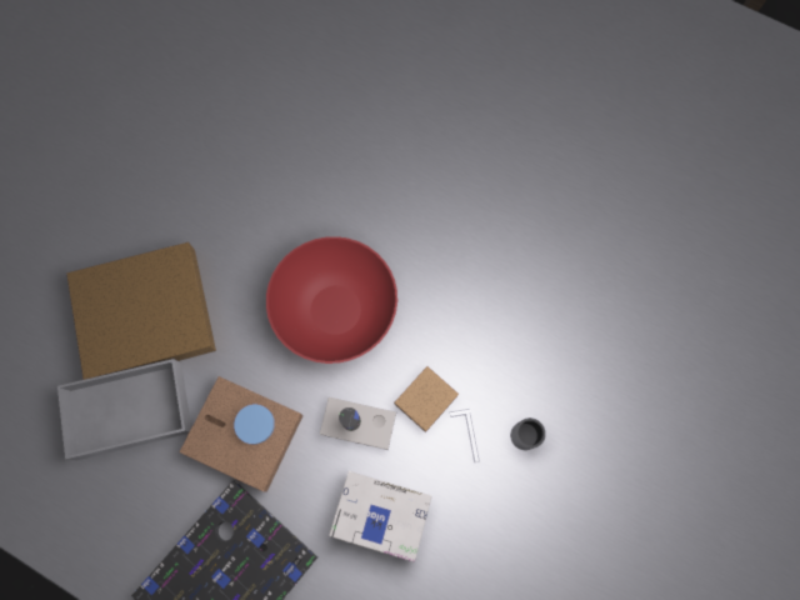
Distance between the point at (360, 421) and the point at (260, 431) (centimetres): 12.2
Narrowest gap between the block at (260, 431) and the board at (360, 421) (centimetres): 2.7
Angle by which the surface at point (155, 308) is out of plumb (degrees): 90
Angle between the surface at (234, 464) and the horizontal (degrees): 0
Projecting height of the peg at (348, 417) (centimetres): 5.0
